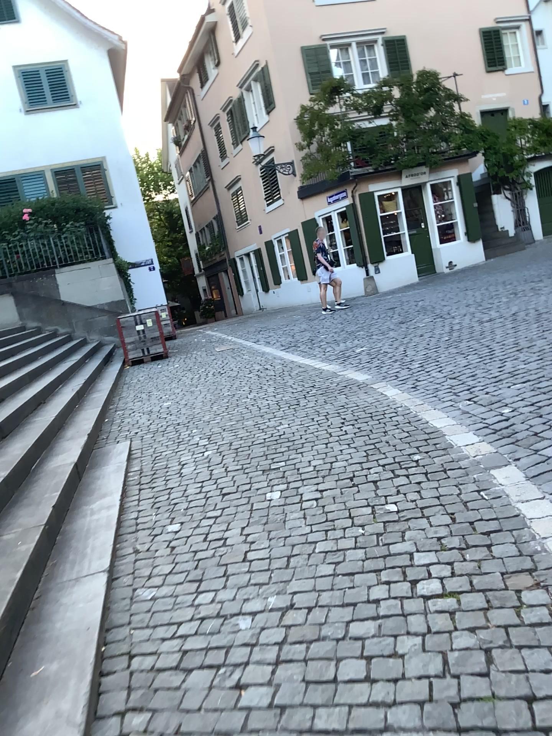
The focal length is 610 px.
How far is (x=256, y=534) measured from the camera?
9.89ft

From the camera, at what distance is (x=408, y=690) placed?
177cm

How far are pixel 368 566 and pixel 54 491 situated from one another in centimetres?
224

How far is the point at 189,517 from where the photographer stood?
3.40m

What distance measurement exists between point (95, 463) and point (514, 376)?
3344 millimetres

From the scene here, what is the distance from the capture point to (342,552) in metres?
2.67

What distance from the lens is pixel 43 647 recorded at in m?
2.28

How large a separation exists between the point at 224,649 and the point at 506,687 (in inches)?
36.7

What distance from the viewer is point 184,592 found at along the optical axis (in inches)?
102

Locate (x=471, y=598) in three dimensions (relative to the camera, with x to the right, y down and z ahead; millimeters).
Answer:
(694, 839, 2152)

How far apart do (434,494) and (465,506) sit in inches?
8.7

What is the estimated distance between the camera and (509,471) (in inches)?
125

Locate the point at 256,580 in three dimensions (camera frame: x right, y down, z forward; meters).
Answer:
(-0.08, 0.93, 2.56)

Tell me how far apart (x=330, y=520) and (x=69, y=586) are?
1.25m

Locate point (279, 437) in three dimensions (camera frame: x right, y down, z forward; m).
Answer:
(0.03, 0.58, 4.63)

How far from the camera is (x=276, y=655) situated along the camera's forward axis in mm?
2041

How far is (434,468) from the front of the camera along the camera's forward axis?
342 cm
